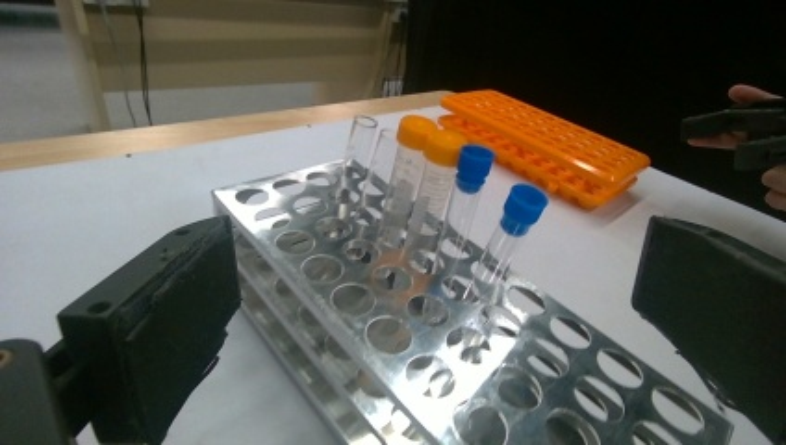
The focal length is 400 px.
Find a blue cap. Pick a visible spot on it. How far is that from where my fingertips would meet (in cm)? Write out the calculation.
Where the fingertips would meet: at (428, 229), depth: about 11.2 cm
Blue cap: at (475, 158), depth: about 18.4 cm
Ahead = object depth - fingertip depth = 18.4 - 11.2 = 7.2 cm
Right of the fingertips: about 2.8 cm
Down from the fingertips: about -3.1 cm
Straight-line distance = sqrt(ahead^2 + right^2 + down^2) = sqrt(7.2^2 + 2.8^2 + (-3.1)^2) = 8.3 cm
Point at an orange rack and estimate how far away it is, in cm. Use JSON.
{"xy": [583, 165], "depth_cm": 42.2}
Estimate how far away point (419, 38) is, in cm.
151.5
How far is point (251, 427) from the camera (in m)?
0.193
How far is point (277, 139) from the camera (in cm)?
45.4
